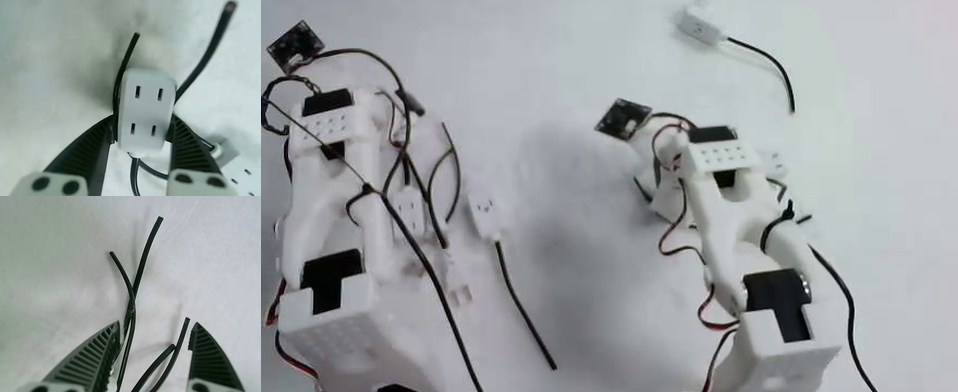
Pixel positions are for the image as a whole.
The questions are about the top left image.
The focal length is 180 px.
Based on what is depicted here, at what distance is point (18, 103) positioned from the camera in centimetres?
12.4

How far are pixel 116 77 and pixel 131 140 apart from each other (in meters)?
0.042

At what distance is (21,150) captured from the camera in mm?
138

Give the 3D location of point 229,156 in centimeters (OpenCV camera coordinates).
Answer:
(7.1, 4.4, 13.7)

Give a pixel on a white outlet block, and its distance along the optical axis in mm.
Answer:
(146, 98), 105 mm

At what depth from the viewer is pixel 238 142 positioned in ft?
0.493

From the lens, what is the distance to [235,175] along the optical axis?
138 millimetres

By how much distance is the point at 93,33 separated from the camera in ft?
0.362

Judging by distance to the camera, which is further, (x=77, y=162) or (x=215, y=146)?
(x=215, y=146)

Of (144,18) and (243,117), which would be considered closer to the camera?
(144,18)

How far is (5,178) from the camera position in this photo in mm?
147

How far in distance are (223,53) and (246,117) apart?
2.21 inches

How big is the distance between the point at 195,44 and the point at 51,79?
9.5cm

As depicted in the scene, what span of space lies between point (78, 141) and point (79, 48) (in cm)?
5.6

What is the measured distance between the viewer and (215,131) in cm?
14.5

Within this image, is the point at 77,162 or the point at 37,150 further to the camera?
the point at 37,150

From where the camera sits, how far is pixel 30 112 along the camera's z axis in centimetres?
12.7

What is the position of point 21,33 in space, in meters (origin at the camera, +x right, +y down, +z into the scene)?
(-0.066, -0.038, 0.107)
